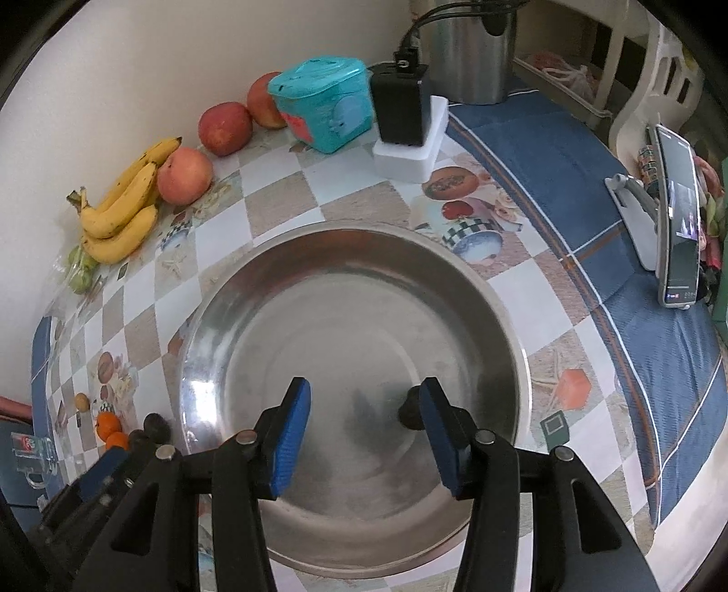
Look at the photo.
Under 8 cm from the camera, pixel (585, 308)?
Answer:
no
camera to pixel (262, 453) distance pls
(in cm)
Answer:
7.3 cm
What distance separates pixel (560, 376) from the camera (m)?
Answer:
0.155 m
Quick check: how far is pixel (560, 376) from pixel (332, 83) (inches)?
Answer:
11.5 in
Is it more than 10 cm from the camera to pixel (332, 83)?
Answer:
yes
